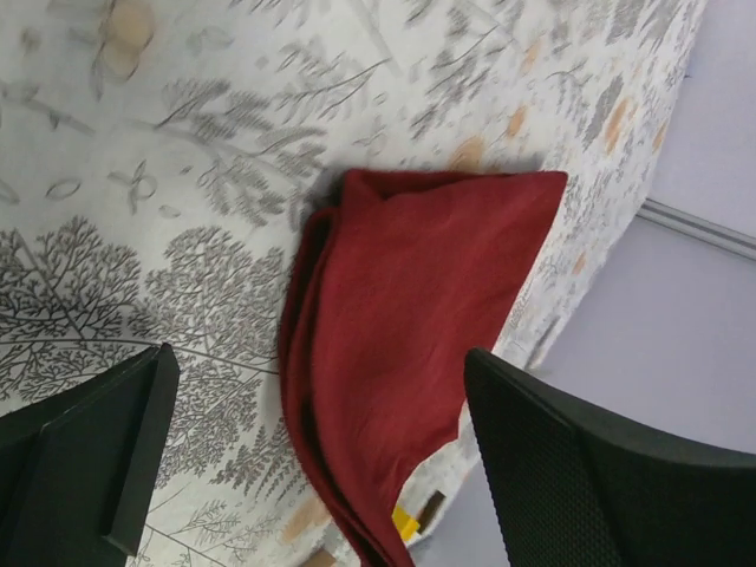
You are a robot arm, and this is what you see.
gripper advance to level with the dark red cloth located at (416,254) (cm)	8.1
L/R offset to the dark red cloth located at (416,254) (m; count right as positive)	0.045
